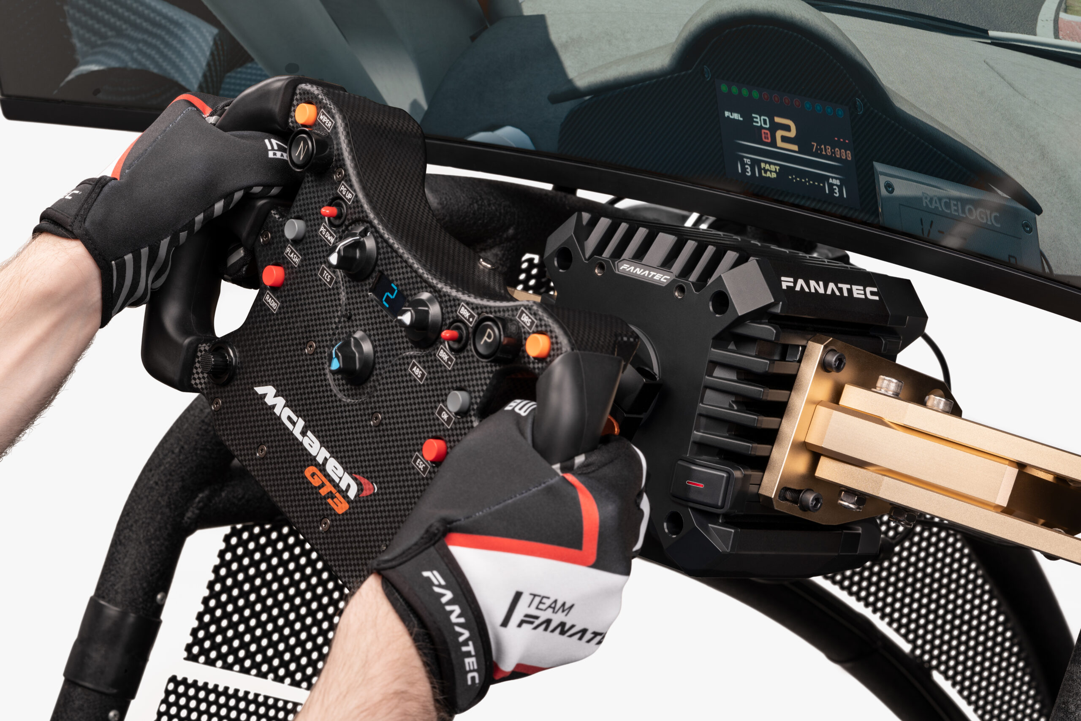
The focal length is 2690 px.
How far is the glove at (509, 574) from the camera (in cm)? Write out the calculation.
Edge pixels: (628, 442), (443, 705)
Physical size ~ 12.7 cm
Size in the image = sqrt((628 - 443)**2 + (705 - 442)**2) = 322 px
Depth = focal length * physical size / size in the image = 2690 * 12.7 / 322 = 106.1 cm
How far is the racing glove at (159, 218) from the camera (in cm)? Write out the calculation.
Edge pixels: (102, 290), (284, 139)
Physical size ~ 10.8 cm
Size in the image = sqrt((284 - 102)**2 + (290 - 139)**2) = 236 px
Depth = focal length * physical size / size in the image = 2690 * 10.8 / 236 = 123.1 cm
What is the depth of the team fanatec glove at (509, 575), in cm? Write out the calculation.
Edge pixels: (628, 442), (444, 706)
Physical size ~ 12.7 cm
Size in the image = sqrt((628 - 444)**2 + (706 - 442)**2) = 322 px
Depth = focal length * physical size / size in the image = 2690 * 12.7 / 322 = 106.1 cm
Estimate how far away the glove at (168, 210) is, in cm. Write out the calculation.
Edge pixels: (101, 292), (285, 140)
Physical size ~ 10.9 cm
Size in the image = sqrt((285 - 101)**2 + (292 - 140)**2) = 239 px
Depth = focal length * physical size / size in the image = 2690 * 10.9 / 239 = 122.7 cm
